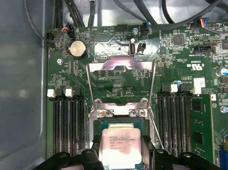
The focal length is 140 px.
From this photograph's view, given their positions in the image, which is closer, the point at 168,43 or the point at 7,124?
the point at 7,124

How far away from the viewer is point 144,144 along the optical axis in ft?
0.45

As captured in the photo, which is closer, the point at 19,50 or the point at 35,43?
the point at 19,50

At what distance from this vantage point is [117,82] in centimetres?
17.1

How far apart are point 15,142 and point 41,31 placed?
0.12m

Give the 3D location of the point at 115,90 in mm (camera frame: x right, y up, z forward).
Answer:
(3, -5, 170)

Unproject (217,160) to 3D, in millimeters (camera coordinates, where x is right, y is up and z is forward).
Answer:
(120, -85, 160)

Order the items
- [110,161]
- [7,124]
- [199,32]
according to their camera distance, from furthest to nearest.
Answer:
[199,32], [110,161], [7,124]

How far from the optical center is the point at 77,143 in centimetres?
16.6

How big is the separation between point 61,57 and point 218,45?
0.19 meters

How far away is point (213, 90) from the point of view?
6.53 inches

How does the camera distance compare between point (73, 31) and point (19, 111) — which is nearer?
point (19, 111)

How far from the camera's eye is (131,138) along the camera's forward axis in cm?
15.3

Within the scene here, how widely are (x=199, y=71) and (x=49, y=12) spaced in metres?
0.20

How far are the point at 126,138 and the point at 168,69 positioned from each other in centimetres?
9.5

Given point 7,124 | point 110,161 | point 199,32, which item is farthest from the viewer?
point 199,32

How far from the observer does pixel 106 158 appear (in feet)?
0.50

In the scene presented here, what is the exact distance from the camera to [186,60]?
0.558 feet

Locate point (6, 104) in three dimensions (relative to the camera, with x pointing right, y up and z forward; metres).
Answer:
(-0.087, -0.015, 0.114)

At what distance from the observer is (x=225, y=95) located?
0.541ft

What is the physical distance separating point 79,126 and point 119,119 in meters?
0.05

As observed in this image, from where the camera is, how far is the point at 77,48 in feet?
0.56

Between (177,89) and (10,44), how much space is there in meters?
0.16
